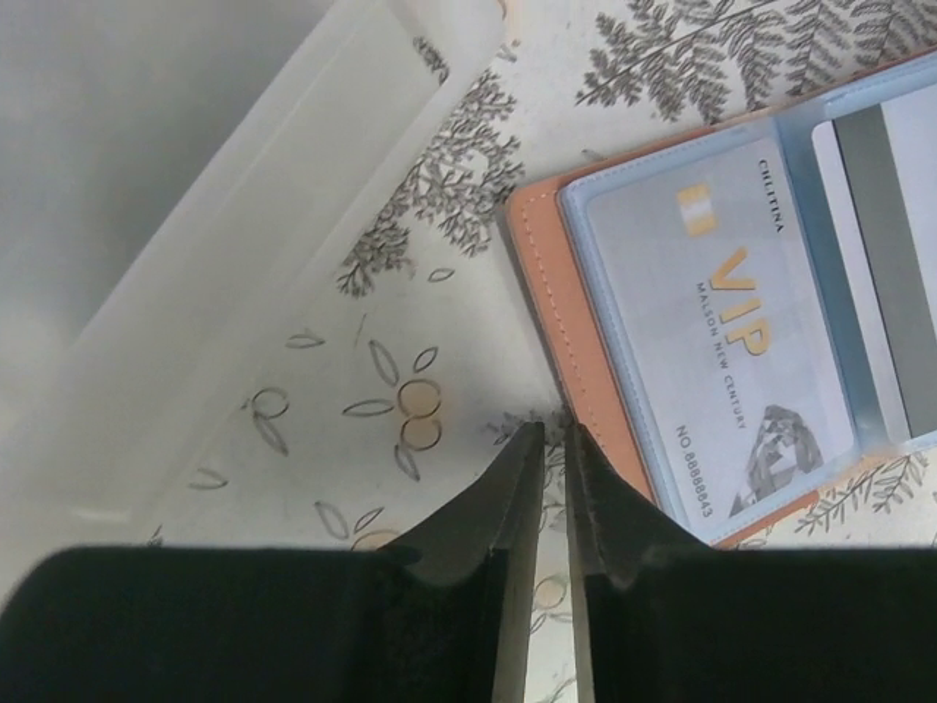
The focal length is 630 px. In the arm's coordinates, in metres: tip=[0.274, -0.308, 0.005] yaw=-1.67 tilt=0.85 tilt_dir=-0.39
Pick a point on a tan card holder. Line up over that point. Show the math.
Tan card holder: at (543, 279)
Spot straight below the gripper: (549, 434)
Gap right in the picture ≈ -0.005 m
Gap up in the picture ≈ 0.037 m
Picture right, in the arm's axes = (cos(yaw), sin(yaw)) = (cos(-1.67), sin(-1.67)) = (-0.099, -0.995)
Picture up, in the arm's axes = (-sin(yaw), cos(yaw)) = (0.995, -0.099)
Move = gap right × picture right + gap up × picture up = -0.005 × (-0.099, -0.995) + 0.037 × (0.995, -0.099) = (0.037, 0.001) m
Goal = tip + move = (0.274, -0.308) + (0.037, 0.001) = (0.311, -0.307) m
Distance to move = √(0.037² + 0.001²) = 0.037 m
Lined up already (within 0.02 m)? 0.037 ≥ 0.02, so no
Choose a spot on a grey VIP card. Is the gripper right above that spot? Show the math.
Grey VIP card: at (703, 343)
Spot straight below the gripper: (549, 434)
Gap right in the picture ≈ 0.034 m
Gap up in the picture ≈ 0.021 m
Picture right, in the arm's axes = (cos(yaw), sin(yaw)) = (cos(-1.67), sin(-1.67)) = (-0.099, -0.995)
Picture up, in the arm's axes = (-sin(yaw), cos(yaw)) = (0.995, -0.099)
Move = gap right × picture right + gap up × picture up = 0.034 × (-0.099, -0.995) + 0.021 × (0.995, -0.099) = (0.018, -0.036) m
Goal = tip + move = (0.274, -0.308) + (0.018, -0.036) = (0.292, -0.344) m
Distance to move = √(0.018² + (-0.036)²) = 0.040 m
Lined up (within 0.02 m)? 0.040 ≥ 0.02, so no
